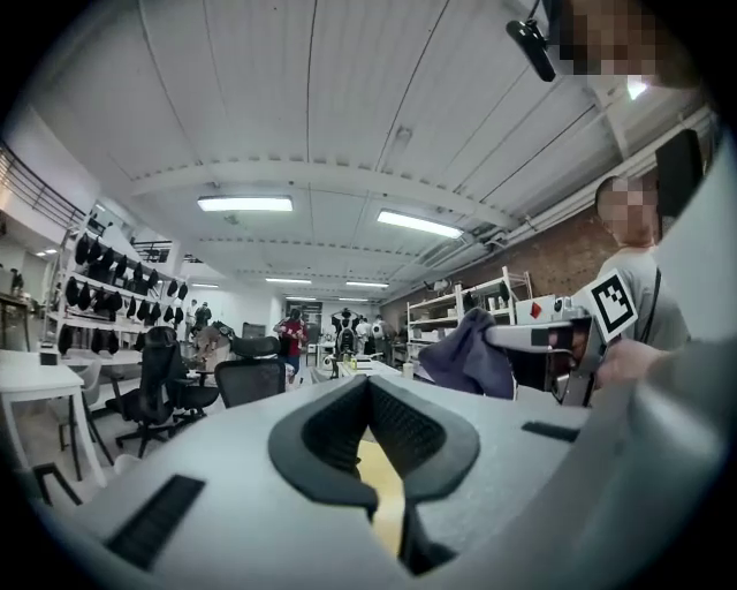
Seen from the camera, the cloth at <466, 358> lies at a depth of 0.19 metres.
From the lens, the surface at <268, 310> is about 5.16 metres away.
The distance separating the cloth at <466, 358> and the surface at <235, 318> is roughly 6.41 metres.
